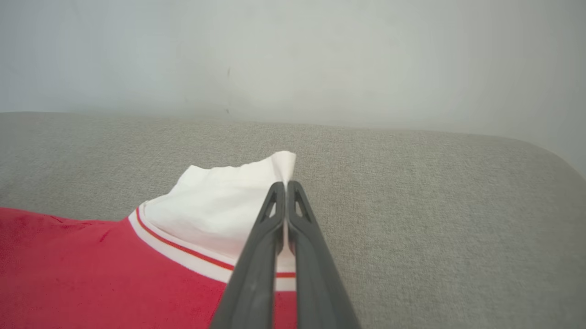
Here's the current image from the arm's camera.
**What's the distance from my viewpoint to the pale wall at (293, 55)? I need it in cm. Digits only.**
38.4

**Estimate the camera's range to the spot at (241, 52). I need it in cm. Digits only.**
39.6

**Does the gap between the lens and the spot at (425, 90) exceed 20 cm? (Y/N)**
Y

**What's the camera depth reading for the spot at (279, 95)? I need it in cm. Digits only.**
44.4

**Straight-line distance, the spot at (279, 95) to the pale wall at (293, 55)? I need it in cm. Digits only.**
8.1

**Could you estimate how far the spot at (356, 275) is from the camera? I need it in cm. Digits only.**
16.5

